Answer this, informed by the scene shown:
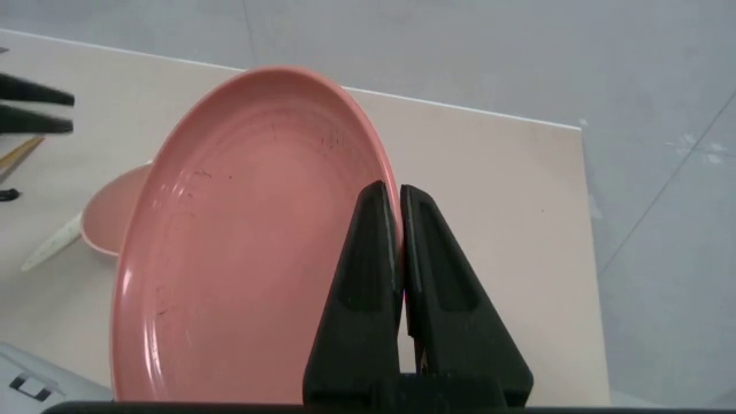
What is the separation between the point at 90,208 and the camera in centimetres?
37.8

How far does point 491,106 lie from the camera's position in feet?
1.995

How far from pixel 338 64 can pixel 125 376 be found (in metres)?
0.588

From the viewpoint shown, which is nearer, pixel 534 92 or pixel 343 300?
pixel 343 300

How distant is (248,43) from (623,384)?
3.848 feet

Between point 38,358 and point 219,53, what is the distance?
1.924 ft

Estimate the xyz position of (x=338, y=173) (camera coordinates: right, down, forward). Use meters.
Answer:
(-0.011, -0.013, 0.144)

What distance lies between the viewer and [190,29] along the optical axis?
2.357 ft

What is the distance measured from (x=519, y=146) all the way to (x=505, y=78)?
0.106m

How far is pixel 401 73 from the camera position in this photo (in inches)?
24.67

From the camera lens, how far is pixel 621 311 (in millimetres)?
786

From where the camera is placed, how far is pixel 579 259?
451mm

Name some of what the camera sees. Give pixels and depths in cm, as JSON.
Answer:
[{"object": "large pink plate", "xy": [240, 230], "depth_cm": 17.0}]

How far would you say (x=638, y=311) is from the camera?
2.527ft

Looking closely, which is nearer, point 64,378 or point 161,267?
point 161,267

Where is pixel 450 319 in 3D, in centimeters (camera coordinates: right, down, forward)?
(1.7, 2.3, 7.8)

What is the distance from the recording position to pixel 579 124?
577 mm

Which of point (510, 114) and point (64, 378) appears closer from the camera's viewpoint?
point (64, 378)
